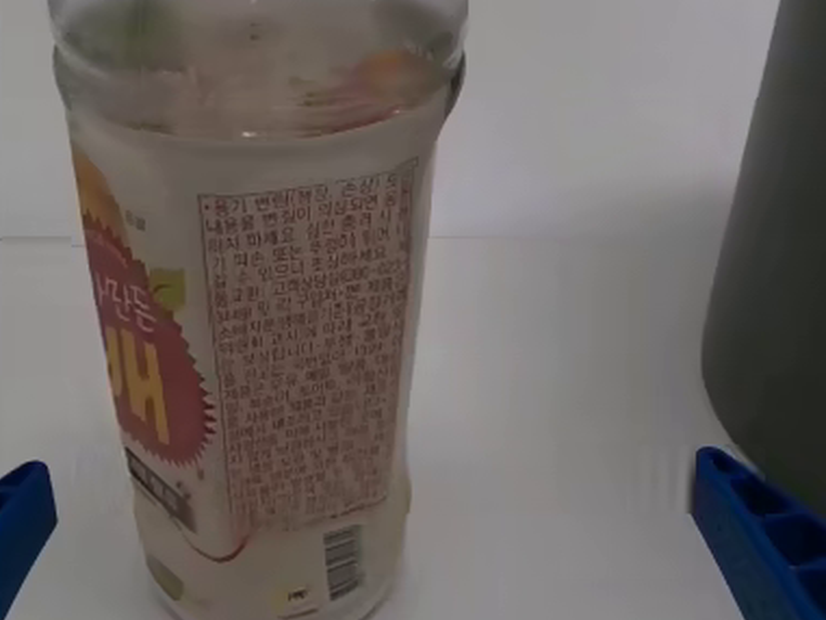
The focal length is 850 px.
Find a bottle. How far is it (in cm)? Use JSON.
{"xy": [259, 42], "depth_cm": 11.5}
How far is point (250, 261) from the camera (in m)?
0.133
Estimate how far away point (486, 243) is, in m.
0.341
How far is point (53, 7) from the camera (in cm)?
12.6
